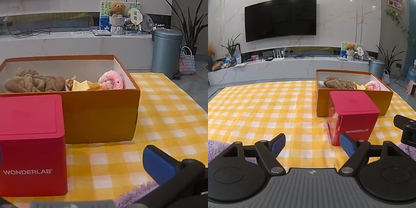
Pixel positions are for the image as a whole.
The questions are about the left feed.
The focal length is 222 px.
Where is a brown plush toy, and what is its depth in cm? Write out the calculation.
Position in the image: (34, 81)
Edges: (4, 80), (67, 79)
Size in pixels = √((67 − 4)² + (80 − 79)²) = 63 px
Real size ≈ 14.2 cm
Depth = focal length × real size / size in pixels = 222 × 14.2 / 63 = 50.0 cm
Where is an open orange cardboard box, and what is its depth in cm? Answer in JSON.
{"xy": [100, 119], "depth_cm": 41.0}
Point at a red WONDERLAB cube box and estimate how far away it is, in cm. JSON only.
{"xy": [29, 146], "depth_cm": 27.0}
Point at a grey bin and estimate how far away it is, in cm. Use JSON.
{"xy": [166, 53], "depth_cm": 168.2}
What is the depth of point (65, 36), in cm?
188.0
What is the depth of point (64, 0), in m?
1.91
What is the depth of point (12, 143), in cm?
26.6
